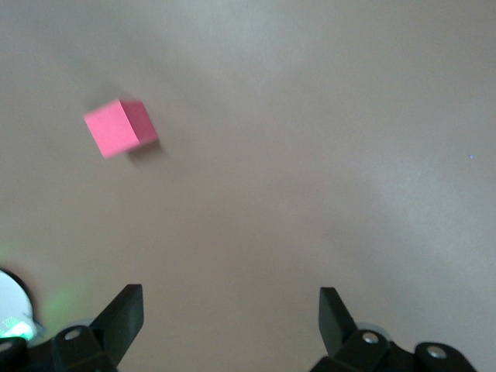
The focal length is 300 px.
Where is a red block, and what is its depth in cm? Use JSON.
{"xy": [119, 128], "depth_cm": 40.4}
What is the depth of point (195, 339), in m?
0.553
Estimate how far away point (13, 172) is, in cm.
51.2
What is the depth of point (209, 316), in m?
0.535
